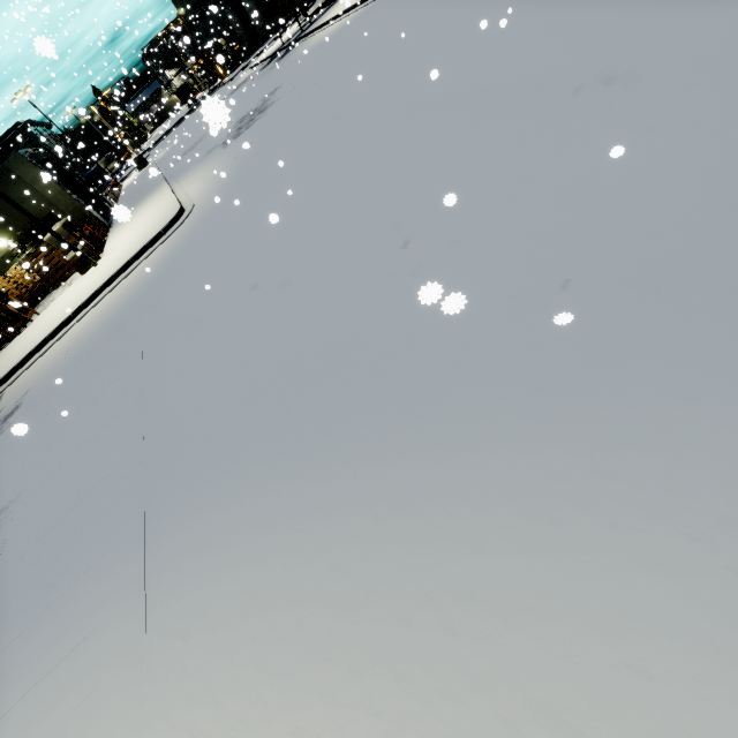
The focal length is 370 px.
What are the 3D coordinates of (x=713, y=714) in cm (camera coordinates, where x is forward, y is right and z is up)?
(150, 140, -140)

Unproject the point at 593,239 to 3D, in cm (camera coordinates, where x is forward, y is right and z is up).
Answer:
(317, 193, 111)

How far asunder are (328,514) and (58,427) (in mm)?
7669

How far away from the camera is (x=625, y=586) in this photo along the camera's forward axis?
1.84 metres

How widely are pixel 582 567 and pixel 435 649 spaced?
947 millimetres

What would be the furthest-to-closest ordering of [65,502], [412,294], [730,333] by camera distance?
[65,502]
[412,294]
[730,333]

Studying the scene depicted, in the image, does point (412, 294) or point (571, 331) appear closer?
point (571, 331)

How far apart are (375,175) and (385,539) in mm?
5945

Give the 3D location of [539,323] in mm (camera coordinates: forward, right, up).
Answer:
(2969, 1368, 366)

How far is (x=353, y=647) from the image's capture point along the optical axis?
2342 millimetres

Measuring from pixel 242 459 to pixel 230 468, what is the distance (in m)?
0.18

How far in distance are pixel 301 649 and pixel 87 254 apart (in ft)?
65.3

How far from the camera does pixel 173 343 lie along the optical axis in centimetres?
692

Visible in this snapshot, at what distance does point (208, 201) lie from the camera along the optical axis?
12820 millimetres

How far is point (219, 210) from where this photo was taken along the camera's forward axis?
11.1m

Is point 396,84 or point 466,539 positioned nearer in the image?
point 466,539

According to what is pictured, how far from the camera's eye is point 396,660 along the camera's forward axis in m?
2.18

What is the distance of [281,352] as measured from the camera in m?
4.75

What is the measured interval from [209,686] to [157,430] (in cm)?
354

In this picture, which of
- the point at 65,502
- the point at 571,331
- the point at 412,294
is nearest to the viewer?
the point at 571,331

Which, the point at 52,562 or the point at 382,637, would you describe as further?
the point at 52,562

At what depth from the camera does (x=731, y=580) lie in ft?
5.48

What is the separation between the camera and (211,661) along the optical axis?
2.79m
